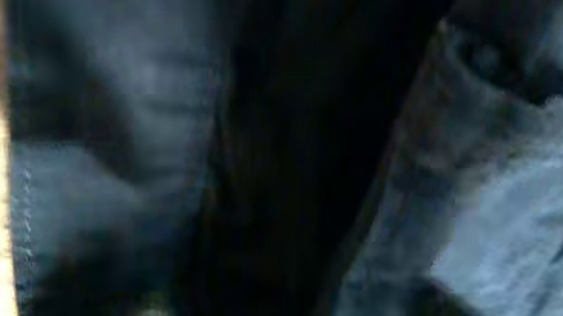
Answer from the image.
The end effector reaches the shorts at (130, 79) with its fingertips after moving 2.9 cm left, 3.8 cm up and 2.0 cm forward.
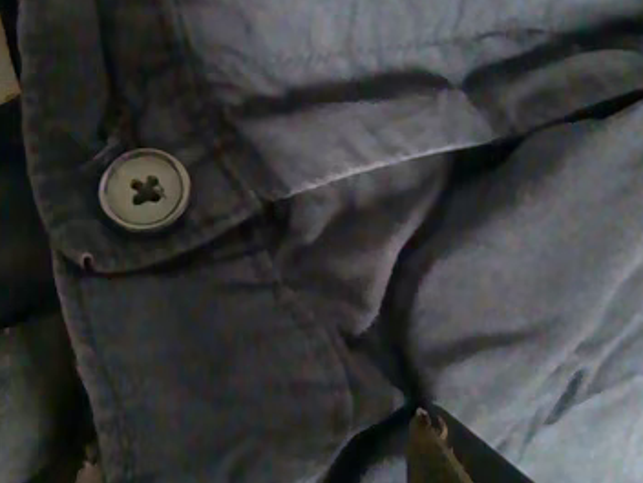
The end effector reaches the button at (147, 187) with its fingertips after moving 2.3 cm left, 3.1 cm up and 3.0 cm forward.
